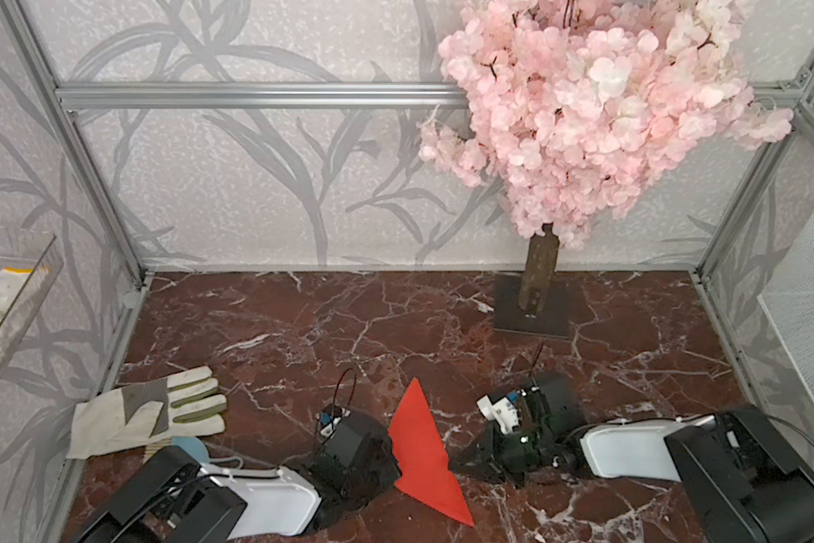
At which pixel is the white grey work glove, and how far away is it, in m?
(188, 404), 1.019 m
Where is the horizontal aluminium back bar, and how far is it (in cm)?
(77, 97), 95.4 cm
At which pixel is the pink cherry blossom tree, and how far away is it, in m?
(587, 90), 0.610 m
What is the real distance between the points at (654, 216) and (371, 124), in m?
0.592
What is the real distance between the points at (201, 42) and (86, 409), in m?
0.634
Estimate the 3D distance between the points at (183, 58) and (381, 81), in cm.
31.2
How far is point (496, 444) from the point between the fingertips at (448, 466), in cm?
10.3
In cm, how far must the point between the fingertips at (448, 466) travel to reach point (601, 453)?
28.5
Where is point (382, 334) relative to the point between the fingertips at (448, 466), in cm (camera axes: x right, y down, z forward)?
-10.6, -20.0, 21.2
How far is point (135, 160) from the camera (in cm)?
107.3
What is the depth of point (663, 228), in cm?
120.9
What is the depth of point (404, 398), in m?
1.029
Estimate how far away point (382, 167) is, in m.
1.093
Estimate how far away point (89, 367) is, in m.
1.113
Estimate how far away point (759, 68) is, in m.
0.950
